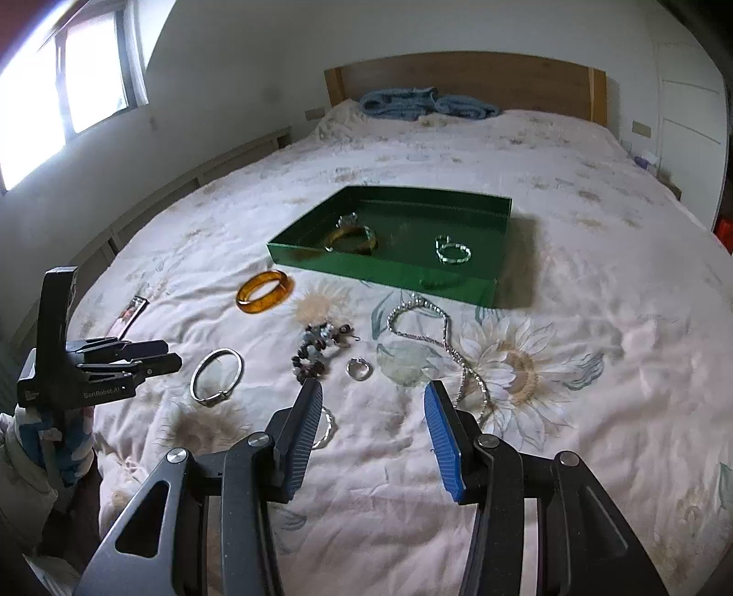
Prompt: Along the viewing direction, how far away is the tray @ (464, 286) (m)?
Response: 0.261 m.

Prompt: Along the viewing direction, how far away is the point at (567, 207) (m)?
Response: 0.388 m.

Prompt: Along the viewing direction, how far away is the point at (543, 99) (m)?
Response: 1.070 m.

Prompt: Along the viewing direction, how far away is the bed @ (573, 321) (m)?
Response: 0.224 m.

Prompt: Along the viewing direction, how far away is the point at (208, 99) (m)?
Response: 1.152 m.

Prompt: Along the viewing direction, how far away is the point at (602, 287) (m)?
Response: 0.245 m.

